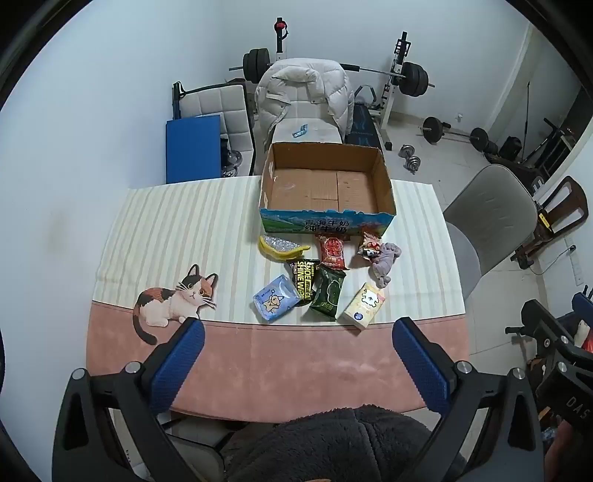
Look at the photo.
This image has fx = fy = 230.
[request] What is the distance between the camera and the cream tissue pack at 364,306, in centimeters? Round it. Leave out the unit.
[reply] 49
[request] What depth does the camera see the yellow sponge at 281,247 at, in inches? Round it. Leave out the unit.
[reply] 23
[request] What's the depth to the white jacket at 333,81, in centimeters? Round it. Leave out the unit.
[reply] 107
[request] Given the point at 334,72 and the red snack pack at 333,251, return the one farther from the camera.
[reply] point at 334,72
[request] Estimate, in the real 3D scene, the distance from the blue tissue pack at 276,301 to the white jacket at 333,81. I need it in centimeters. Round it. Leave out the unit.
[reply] 128
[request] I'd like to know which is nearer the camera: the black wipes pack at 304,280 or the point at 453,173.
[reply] black wipes pack at 304,280
